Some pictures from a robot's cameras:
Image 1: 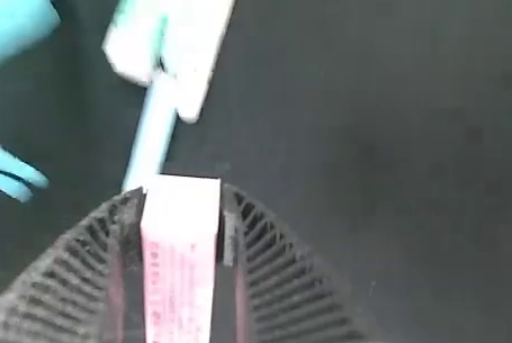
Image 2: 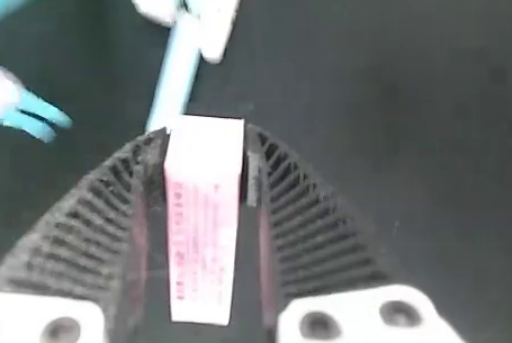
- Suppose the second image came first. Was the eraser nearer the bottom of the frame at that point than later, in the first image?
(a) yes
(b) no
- b
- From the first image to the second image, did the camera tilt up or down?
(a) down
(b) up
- a
